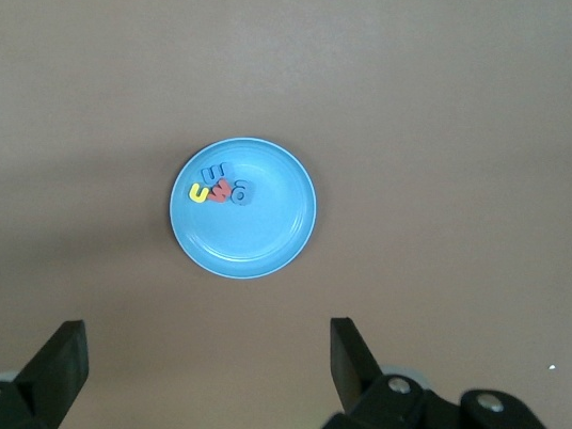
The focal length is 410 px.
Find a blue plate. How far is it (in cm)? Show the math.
Location: (242, 232)
Edges: (170, 208), (315, 208)
Size in the image = 315 - 170 = 145 px
True size: about 19.7 cm
Depth = focal length * true size / size in the image = 410 * 19.7 / 145 = 55.7 cm
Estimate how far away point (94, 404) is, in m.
0.63
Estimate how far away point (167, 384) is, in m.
0.63
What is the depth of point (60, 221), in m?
0.58
